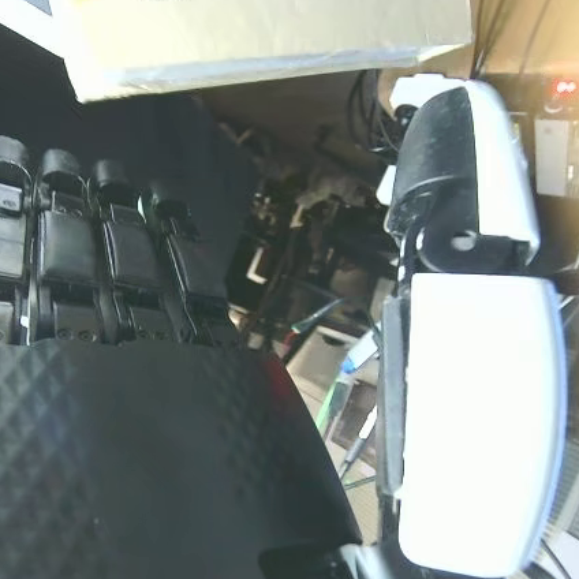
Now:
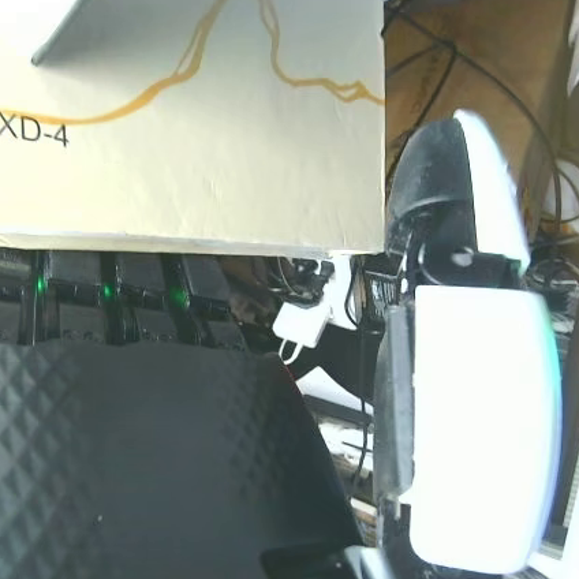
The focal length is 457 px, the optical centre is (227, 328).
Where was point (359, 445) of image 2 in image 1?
hidden
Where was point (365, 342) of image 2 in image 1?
hidden
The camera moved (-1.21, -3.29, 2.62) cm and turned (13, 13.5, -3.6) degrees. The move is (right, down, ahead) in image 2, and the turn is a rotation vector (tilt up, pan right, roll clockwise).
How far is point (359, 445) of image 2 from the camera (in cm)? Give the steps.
In image 1: hidden, so can't triangulate
Estimated depth ≈ 105.0 cm
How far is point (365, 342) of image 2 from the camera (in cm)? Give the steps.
In image 1: hidden, so can't triangulate
Estimated depth ≈ 79.4 cm
